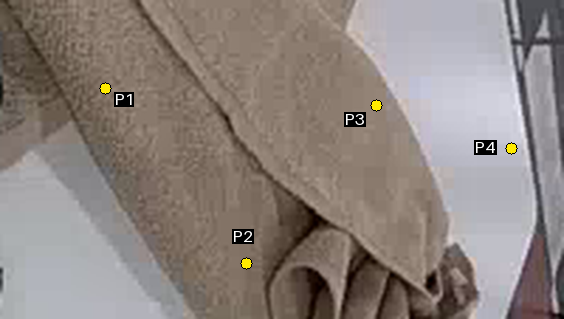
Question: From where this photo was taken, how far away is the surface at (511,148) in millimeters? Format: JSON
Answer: {"answer_mm": 728}

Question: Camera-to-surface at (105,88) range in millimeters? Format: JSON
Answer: {"answer_mm": 229}

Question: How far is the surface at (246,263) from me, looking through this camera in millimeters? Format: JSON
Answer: {"answer_mm": 318}

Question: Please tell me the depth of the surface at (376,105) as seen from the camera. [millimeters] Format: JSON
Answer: {"answer_mm": 376}

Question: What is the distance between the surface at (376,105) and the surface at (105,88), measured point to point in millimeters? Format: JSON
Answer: {"answer_mm": 191}

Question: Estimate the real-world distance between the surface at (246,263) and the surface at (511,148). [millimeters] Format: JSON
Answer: {"answer_mm": 501}

